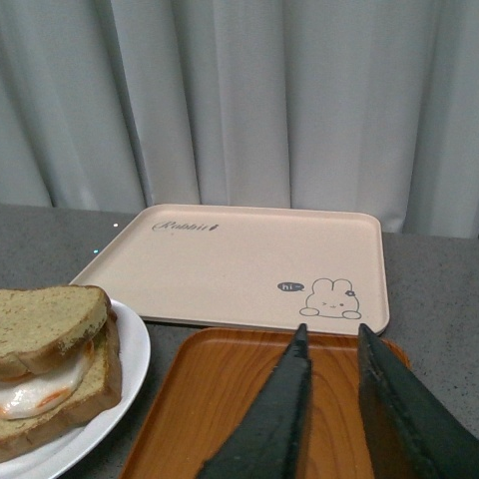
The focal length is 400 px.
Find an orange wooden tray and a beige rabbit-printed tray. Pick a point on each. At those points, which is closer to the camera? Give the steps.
Orange wooden tray: at (221, 368), depth ≈ 37.4 cm
Beige rabbit-printed tray: at (268, 268), depth ≈ 51.4 cm
Comparison: 37.4 < 51.4
Closer to the camera: orange wooden tray
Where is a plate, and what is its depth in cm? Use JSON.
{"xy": [52, 459], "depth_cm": 26.6}
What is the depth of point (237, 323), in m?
0.413
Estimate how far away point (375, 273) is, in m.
0.500
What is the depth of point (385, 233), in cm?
59.0
